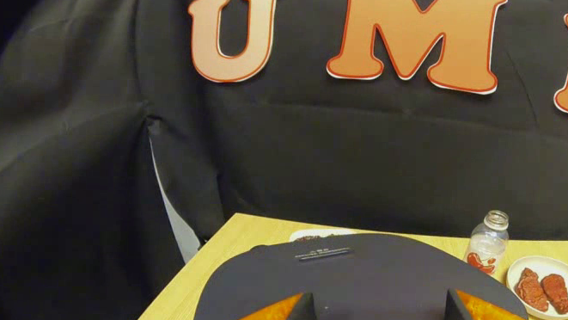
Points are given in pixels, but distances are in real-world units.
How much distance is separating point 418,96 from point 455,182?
0.24m

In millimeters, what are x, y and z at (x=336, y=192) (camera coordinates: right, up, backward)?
(130, -92, -673)

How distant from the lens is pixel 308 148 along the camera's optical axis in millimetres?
661

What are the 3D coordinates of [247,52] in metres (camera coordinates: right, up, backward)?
(-0.109, 0.297, -0.637)

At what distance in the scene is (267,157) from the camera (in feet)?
2.39

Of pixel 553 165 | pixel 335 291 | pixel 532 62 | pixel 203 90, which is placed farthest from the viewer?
pixel 203 90

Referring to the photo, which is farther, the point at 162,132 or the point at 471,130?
the point at 162,132

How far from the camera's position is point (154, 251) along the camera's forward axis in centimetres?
90.7

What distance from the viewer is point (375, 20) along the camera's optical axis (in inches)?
18.88

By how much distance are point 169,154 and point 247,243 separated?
483 millimetres

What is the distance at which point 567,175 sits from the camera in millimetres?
395

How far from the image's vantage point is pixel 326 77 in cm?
57.6

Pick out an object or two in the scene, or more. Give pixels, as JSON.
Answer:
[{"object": "rice cooker", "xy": [357, 278]}]

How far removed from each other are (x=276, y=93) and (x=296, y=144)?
0.15m

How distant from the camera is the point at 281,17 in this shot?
1.848 ft

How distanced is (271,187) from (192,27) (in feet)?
1.91

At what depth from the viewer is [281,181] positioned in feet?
2.42

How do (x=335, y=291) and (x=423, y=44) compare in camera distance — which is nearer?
(x=335, y=291)
